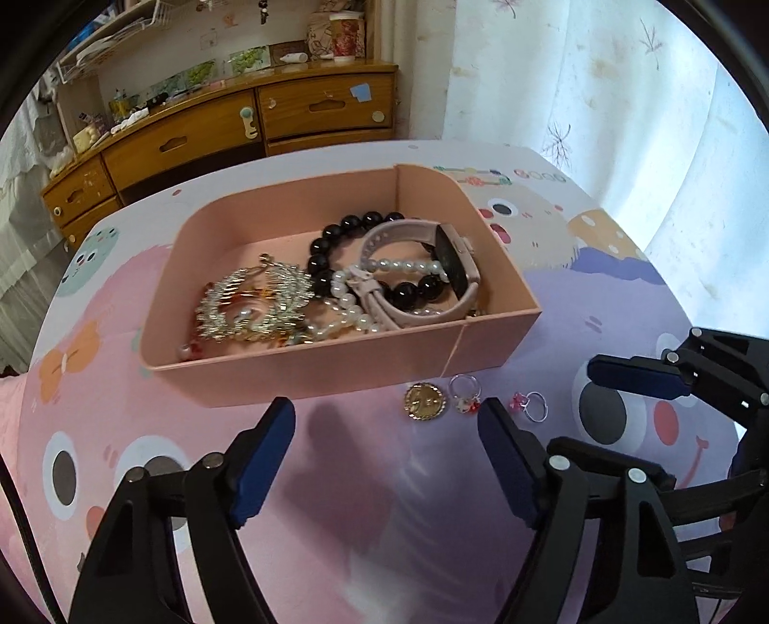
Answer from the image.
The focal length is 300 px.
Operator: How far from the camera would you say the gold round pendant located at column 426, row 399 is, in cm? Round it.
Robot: 14 cm
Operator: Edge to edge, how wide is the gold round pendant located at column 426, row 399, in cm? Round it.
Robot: 2 cm
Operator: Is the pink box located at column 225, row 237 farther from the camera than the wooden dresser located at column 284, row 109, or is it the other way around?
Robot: The wooden dresser
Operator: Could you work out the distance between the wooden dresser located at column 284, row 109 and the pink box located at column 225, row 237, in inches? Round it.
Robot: 24 in
